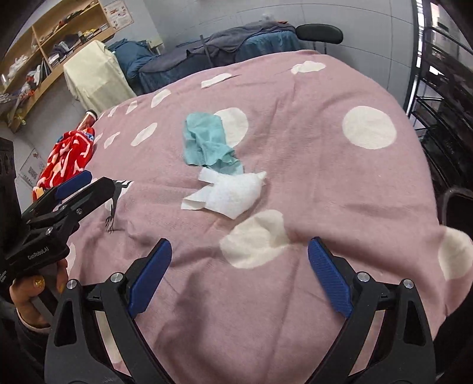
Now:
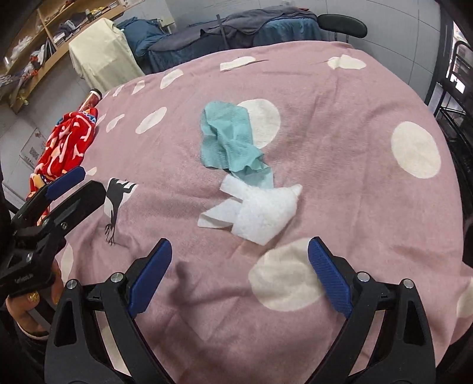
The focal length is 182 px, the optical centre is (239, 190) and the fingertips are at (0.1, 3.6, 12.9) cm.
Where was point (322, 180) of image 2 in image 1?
[284, 166]
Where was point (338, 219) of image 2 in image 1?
[299, 196]
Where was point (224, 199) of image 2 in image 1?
[202, 187]
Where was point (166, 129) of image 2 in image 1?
[156, 139]
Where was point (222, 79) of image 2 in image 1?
[202, 95]
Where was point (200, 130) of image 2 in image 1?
[183, 137]
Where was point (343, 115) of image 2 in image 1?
[300, 111]
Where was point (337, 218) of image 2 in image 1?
[298, 195]
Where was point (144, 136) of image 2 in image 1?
[138, 147]
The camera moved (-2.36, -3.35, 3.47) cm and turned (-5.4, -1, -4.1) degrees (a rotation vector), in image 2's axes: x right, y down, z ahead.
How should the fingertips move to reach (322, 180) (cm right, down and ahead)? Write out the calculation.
Match in image 1: (284, 166)
Lens distortion: too large to triangulate
Estimated depth: about 16.9 cm
Right of the camera: about 8.2 cm
Down from the camera: about -1.1 cm
Offset = (right, down, depth) - fingertips = (8.2, -1.1, 16.9) - (0.1, 3.6, 12.9) = (8.1, -4.7, 4.0) cm
Between the fingers? no
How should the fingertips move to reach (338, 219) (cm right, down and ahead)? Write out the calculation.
Match in image 1: (299, 196)
Lens distortion: too large to triangulate
Estimated depth: about 14.5 cm
Right of the camera: about 8.8 cm
Down from the camera: about 2.6 cm
Offset = (right, down, depth) - fingertips = (8.8, 2.6, 14.5) - (0.1, 3.6, 12.9) = (8.7, -1.0, 1.6) cm
Between the fingers? no
